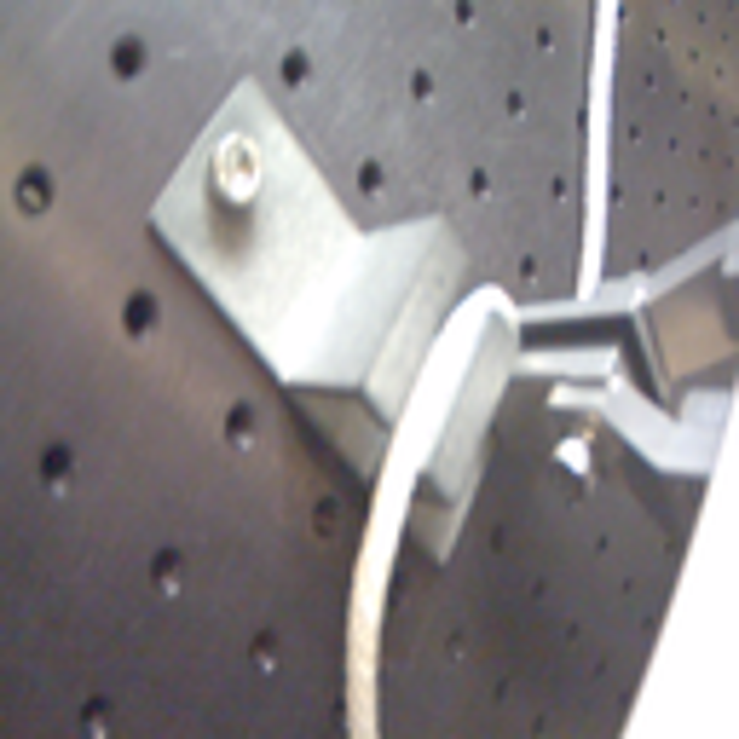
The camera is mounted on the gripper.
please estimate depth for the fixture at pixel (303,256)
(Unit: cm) 11.3
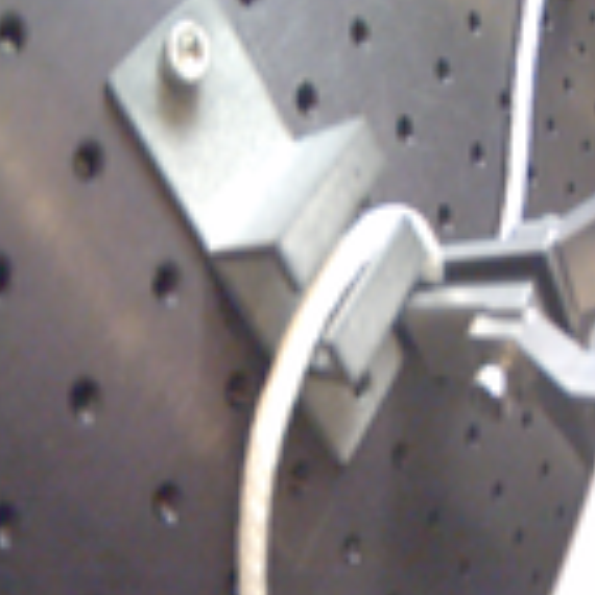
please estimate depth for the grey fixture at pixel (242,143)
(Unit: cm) 11.4
